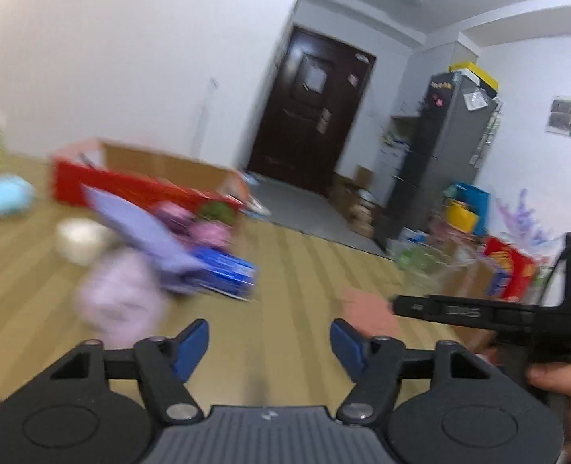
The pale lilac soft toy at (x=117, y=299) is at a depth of 193 millimetres.
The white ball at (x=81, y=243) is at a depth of 271 millimetres.
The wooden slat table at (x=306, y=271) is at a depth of 475 millimetres.
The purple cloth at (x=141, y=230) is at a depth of 259 millimetres.
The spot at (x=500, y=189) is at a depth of 1956 millimetres.
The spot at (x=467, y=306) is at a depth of 229 millimetres.
